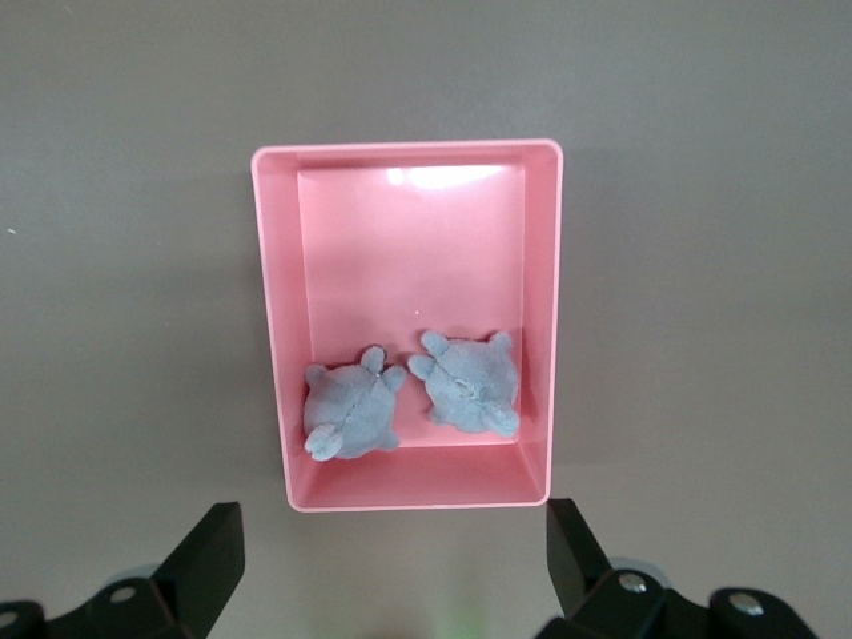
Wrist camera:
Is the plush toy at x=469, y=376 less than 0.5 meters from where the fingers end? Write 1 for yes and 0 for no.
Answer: 1
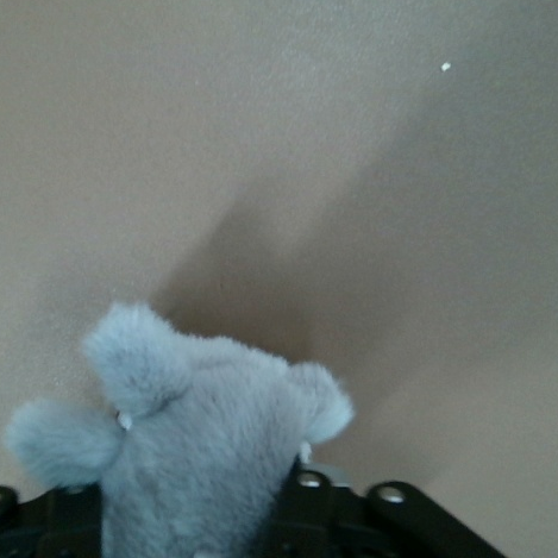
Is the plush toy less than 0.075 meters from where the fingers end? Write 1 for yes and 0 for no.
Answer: 1
